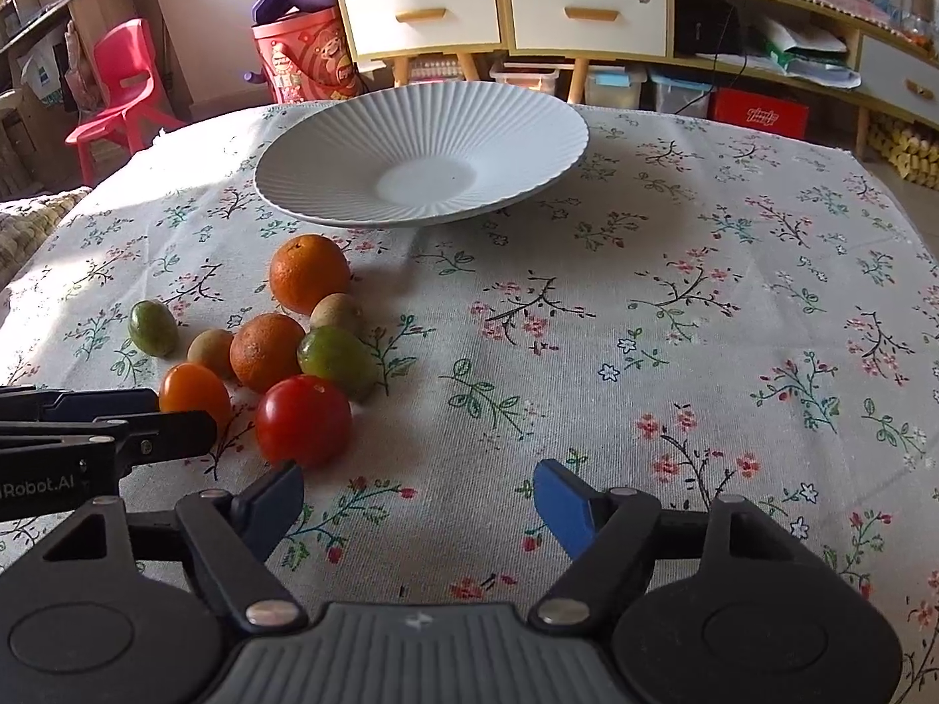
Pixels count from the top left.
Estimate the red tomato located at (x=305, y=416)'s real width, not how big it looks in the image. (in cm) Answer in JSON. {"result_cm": 3.6}
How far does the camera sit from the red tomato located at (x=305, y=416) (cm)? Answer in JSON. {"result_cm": 17.2}
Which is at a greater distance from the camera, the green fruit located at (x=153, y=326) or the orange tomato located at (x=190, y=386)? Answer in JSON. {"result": "green fruit"}
